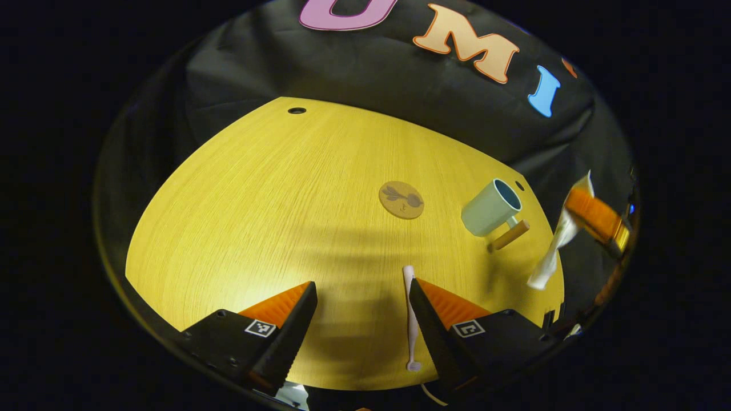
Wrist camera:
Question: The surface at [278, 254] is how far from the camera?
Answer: 16.9cm

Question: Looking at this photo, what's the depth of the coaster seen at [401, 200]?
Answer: 26.8cm

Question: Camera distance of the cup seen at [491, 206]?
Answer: 23.8cm

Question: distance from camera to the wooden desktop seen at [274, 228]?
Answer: 18.5cm

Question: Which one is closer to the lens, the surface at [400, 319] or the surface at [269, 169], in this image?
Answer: the surface at [400, 319]

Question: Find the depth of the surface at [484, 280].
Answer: 21.7cm

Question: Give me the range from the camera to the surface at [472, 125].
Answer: 46.9cm

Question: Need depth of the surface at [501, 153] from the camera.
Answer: 53.1cm

